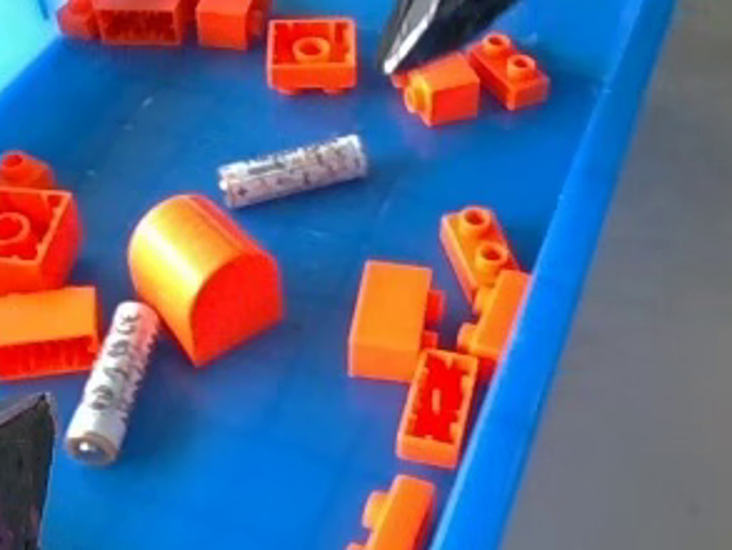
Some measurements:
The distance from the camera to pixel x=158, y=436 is 9.8 in.
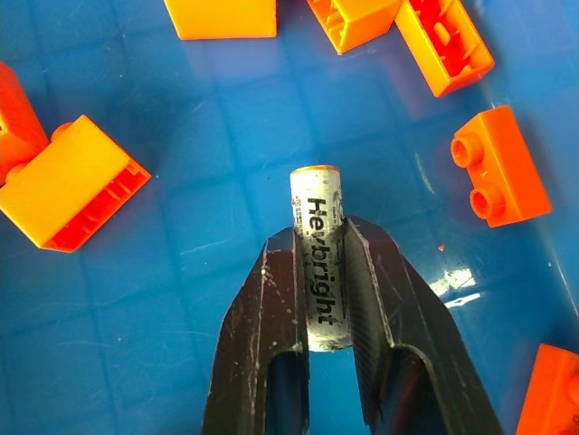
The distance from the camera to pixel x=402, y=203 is 4.7 in.
